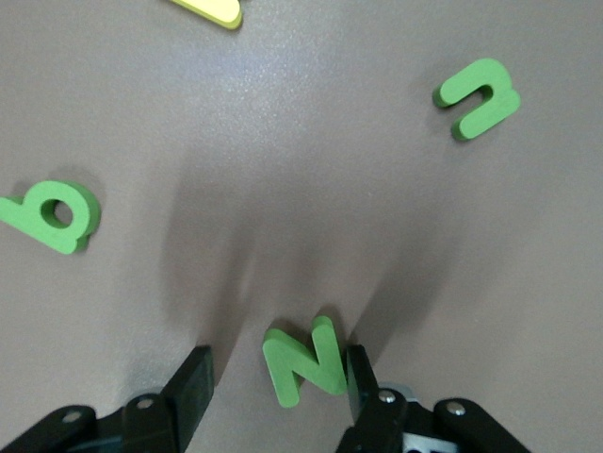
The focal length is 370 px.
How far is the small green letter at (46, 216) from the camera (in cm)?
13.9
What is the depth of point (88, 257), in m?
0.14
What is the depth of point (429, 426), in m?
0.10
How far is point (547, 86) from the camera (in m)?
0.14
